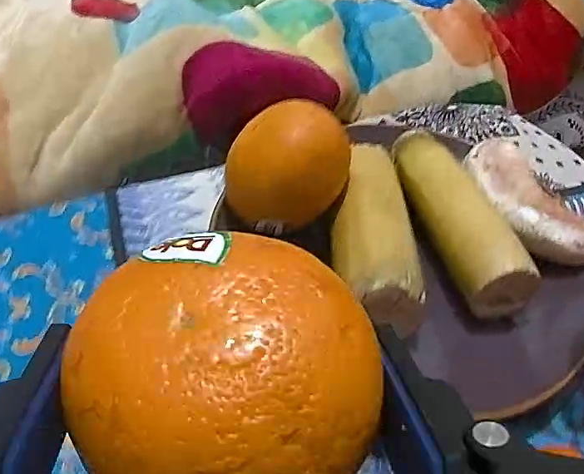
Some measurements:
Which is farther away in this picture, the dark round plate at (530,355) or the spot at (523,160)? the spot at (523,160)
